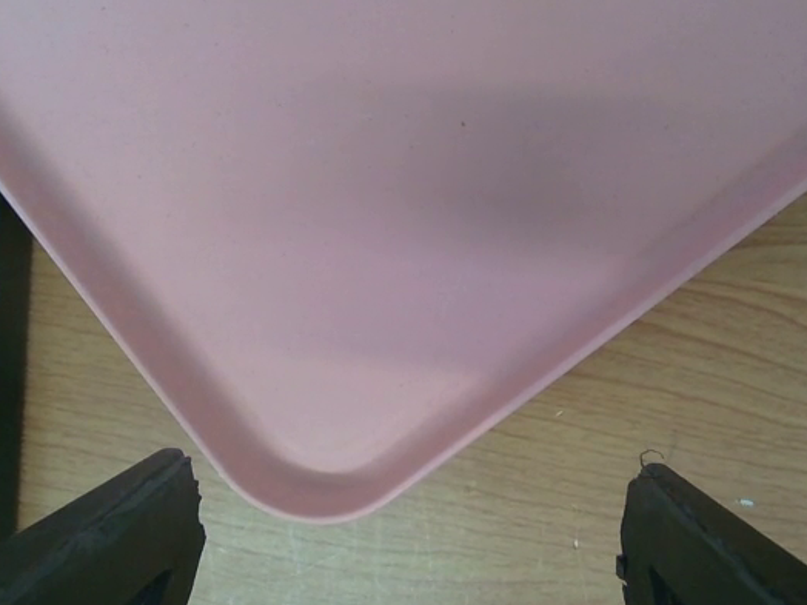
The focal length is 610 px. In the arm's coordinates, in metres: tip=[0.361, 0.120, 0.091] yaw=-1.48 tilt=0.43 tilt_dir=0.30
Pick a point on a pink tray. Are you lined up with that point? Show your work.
Pink tray: at (362, 165)
Spot straight below the gripper: (443, 388)
Gap right in the picture ≈ -0.024 m
Gap up in the picture ≈ 0.063 m
Picture right, in the arm's axes = (cos(yaw), sin(yaw)) = (cos(-1.48), sin(-1.48)) = (0.091, -0.996)
Picture up, in the arm's axes = (-sin(yaw), cos(yaw)) = (0.996, 0.091)
Move = gap right × picture right + gap up × picture up = -0.024 × (0.091, -0.996) + 0.063 × (0.996, 0.091) = (0.061, 0.030) m
Goal = tip + move = (0.361, 0.120) + (0.061, 0.030) = (0.422, 0.150) m
Length of the move = √(0.061² + 0.030²) = 0.068 m
Lined up (within 0.02 m)? 0.068 ≥ 0.02, so no
